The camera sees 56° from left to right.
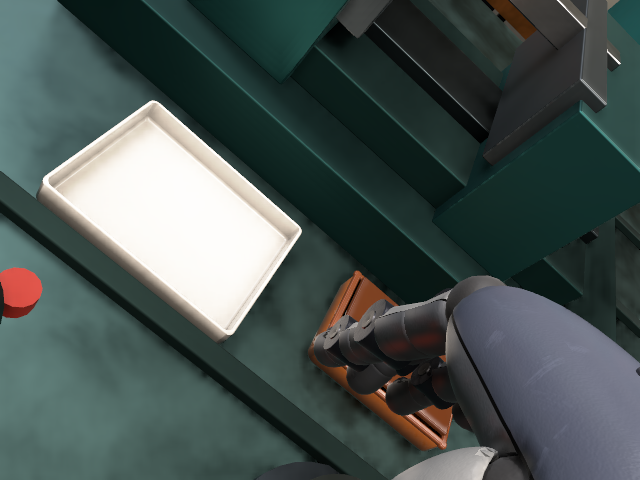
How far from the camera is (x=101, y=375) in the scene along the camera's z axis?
1.198ft

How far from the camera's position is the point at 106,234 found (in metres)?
0.391

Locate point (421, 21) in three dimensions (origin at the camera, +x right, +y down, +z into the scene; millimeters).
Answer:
(105, -226, 621)

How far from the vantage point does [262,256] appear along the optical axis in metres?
0.485

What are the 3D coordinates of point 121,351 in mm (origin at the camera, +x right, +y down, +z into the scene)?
(-126, 71, 380)

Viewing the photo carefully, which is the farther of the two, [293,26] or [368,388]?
[293,26]

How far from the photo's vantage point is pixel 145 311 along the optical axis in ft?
1.272

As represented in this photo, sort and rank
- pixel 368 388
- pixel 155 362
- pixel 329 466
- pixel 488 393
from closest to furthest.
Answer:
1. pixel 488 393
2. pixel 368 388
3. pixel 155 362
4. pixel 329 466

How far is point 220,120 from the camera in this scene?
511 millimetres

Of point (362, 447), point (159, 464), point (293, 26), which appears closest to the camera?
point (159, 464)

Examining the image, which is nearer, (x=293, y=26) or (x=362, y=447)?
(x=362, y=447)

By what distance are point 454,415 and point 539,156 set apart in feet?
1.029

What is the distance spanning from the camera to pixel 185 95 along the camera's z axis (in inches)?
20.03

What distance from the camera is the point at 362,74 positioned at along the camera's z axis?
0.527 meters

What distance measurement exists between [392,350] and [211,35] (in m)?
0.399

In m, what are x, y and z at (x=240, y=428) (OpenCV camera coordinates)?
(-0.053, 0.126, 0.401)

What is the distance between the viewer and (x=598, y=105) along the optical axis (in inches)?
17.79

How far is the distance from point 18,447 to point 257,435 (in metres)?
0.148

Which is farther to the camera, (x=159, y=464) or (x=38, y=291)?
(x=159, y=464)

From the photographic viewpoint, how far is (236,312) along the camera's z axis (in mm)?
441

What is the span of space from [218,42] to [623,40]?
0.431m

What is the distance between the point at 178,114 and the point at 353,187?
0.535 feet

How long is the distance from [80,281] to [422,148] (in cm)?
30.1
